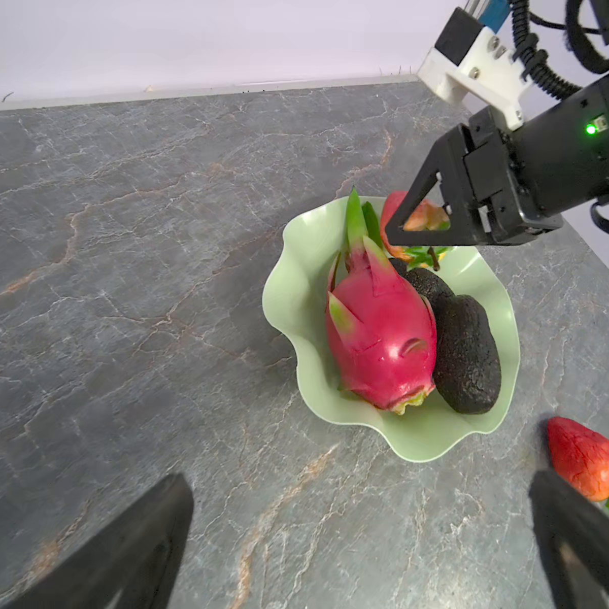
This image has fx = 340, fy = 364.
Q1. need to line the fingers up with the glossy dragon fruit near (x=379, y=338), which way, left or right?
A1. right

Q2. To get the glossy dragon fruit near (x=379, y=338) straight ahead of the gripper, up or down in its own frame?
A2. Down.

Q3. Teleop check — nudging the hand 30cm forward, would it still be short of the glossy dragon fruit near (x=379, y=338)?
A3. No.

